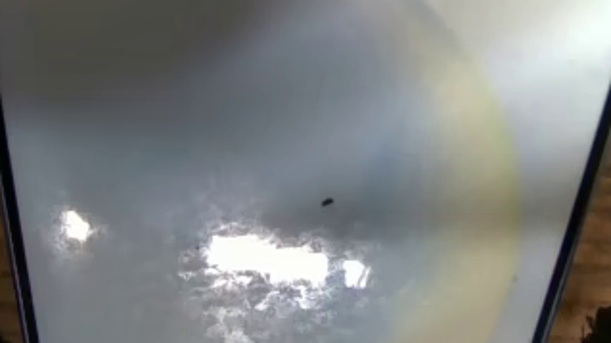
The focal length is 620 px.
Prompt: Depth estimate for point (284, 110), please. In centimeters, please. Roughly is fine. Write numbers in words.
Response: eight centimetres

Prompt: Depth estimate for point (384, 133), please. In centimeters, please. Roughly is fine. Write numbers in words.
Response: eight centimetres

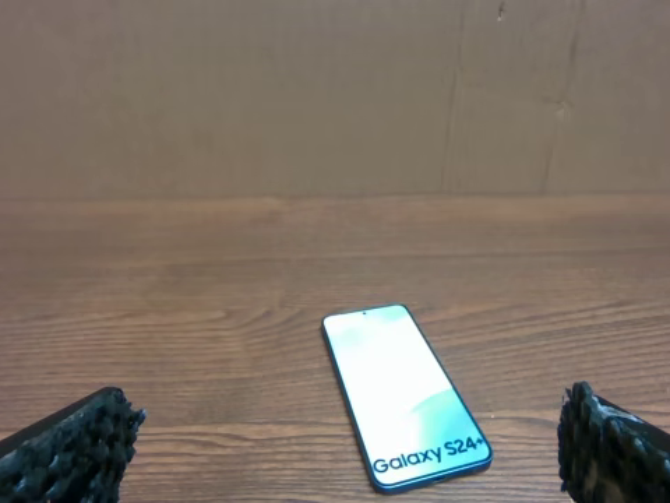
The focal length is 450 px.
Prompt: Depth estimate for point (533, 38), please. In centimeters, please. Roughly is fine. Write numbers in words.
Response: fifty-four centimetres

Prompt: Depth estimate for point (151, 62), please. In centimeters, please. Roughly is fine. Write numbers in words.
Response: fifty-four centimetres

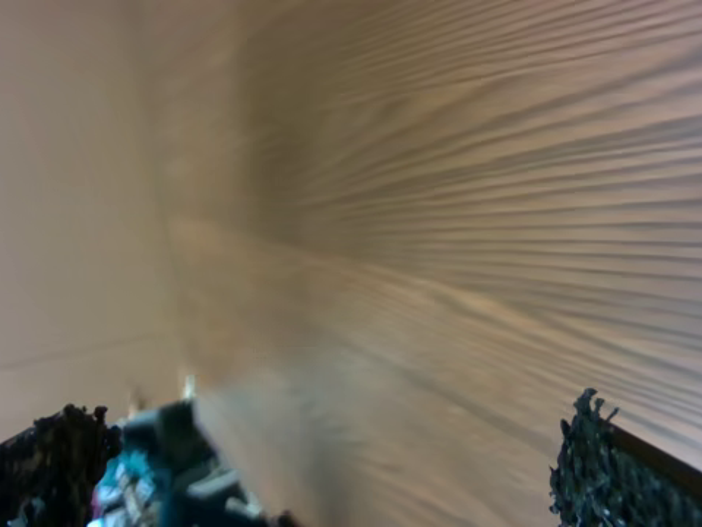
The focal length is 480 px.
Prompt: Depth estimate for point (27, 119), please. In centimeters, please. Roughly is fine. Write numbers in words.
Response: seventy-three centimetres

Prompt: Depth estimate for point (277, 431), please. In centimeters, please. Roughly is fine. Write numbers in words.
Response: fifty-eight centimetres

